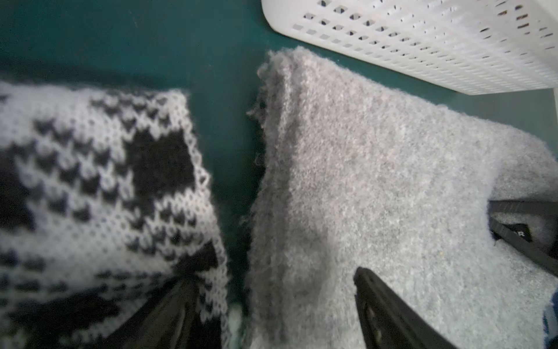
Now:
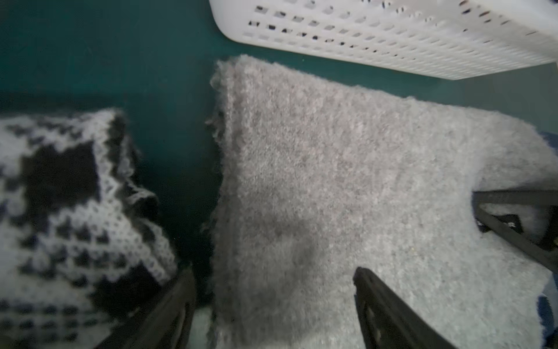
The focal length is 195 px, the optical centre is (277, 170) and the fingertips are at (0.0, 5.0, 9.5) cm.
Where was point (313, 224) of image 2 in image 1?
[354, 223]
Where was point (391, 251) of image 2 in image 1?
[421, 254]
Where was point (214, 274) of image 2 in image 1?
[250, 269]
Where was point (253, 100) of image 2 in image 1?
[312, 92]
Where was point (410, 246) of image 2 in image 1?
[439, 250]
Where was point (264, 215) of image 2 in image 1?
[314, 210]
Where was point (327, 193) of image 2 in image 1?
[369, 193]
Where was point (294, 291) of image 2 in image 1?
[335, 289]
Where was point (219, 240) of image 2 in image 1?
[258, 234]
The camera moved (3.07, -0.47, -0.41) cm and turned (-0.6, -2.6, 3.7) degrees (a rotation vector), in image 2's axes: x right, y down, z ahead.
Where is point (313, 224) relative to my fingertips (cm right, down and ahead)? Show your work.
Same point in image 1: (354, 223)
Lens distortion: small
Corrected for the turn = (354, 223) rotated by (0.6, 2.6, -3.7) degrees = (367, 216)
Shift in x = 367 − 313 = 54 px
Pixels from centre = 367 − 277 = 90 px
Depth = (focal length × move right − pixels from centre × move ahead) ÷ shift = (195 × 3.07 − 90 × (-0.41)) ÷ 54 = (598.65 − (-36.9)) ÷ 54 = 635.55 ÷ 54 = 11.8 cm
Right of the camera ≈ 2.2 cm
Down from the camera ≈ 3.0 cm
From the fingertips = (right, down, depth) − fingertips = (2.2, 3.0, 11.8) − (0.0, 5.0, 9.5) = (2.2, -2.0, 2.3) cm
Would the fingertips close on that exact spot? no
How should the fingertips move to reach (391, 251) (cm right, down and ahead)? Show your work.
Same point in image 1: (421, 254)
Lens distortion: small
Corrected for the turn = (421, 254) rotated by (0.6, 2.6, -3.7) degrees = (440, 245)
Shift in x = 440 − 391 = 49 px
Pixels from centre = 440 − 277 = 163 px
Depth = (focal length × move right − pixels from centre × move ahead) ÷ shift = (195 × 3.07 − 163 × (-0.41)) ÷ 49 = (598.65 − (-66.83)) ÷ 49 = 665.48 ÷ 49 = 13.6 cm
Right of the camera ≈ 8.0 cm
Down from the camera ≈ 5.3 cm
From the fingertips = (right, down, depth) − fingertips = (8.0, 5.3, 13.6) − (0.0, 5.0, 9.5) = (8.0, 0.3, 4.1) cm
Would the fingertips close on that exact spot? no
